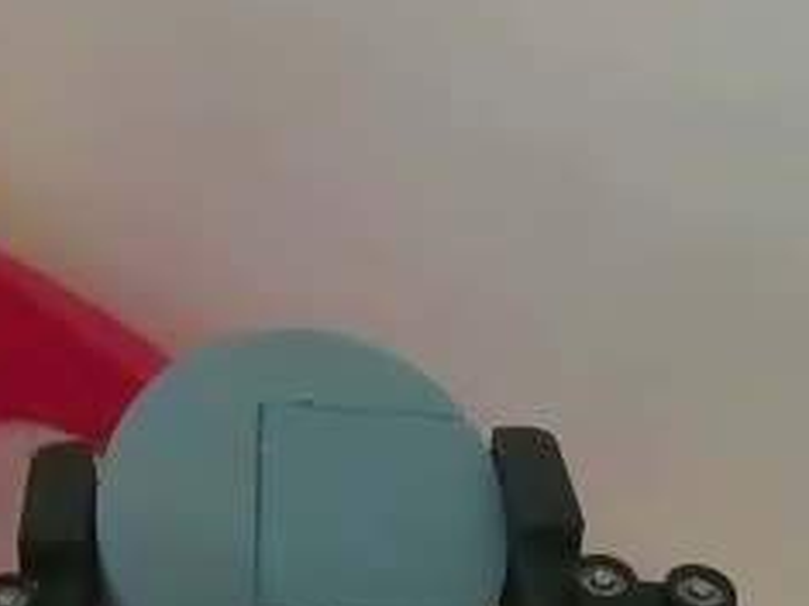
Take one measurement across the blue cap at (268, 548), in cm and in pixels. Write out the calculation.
Real span ≈ 4.6 cm
Opposite edges: (103, 556), (505, 538)
Apparent span = √((505 − 103)² + (556 − 538)²) = 402 px
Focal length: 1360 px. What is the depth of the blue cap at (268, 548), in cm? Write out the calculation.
Depth = focal length × real span / apparent span = 1360 × 4.6 / 402 = 15.6 cm
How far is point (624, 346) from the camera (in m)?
0.385
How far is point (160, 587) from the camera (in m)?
0.151
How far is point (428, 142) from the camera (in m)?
0.405
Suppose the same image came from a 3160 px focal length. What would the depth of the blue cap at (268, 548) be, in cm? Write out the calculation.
Depth = focal length × real span / apparent span = 3160 × 4.6 / 402 = 36.2 cm
